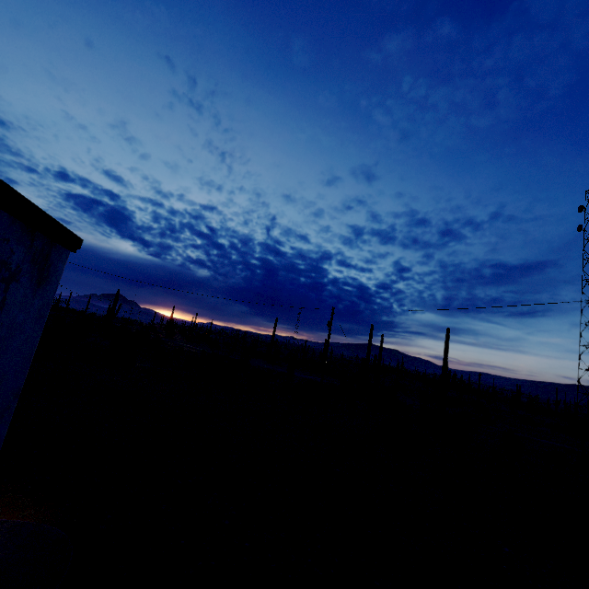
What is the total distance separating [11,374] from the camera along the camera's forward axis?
4.20 m

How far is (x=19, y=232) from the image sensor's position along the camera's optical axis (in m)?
3.72

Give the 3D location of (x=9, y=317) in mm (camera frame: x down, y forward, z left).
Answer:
(311, 3900, 3772)

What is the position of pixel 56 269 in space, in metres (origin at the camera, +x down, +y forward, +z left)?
(-0.40, 4.68, 3.78)

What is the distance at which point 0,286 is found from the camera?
142 inches

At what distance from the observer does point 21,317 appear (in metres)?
4.12

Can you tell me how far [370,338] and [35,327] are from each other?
3449cm

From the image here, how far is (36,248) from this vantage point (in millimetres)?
4098

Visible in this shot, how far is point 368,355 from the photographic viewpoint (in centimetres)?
3550

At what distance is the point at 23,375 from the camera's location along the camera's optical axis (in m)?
4.47

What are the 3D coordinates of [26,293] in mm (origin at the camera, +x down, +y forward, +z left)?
(-19, 4105, 3740)

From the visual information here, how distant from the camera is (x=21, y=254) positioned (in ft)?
12.6

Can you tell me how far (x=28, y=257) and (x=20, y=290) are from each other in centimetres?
46

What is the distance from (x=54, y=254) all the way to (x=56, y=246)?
131 mm

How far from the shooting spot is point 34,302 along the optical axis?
4.33 meters
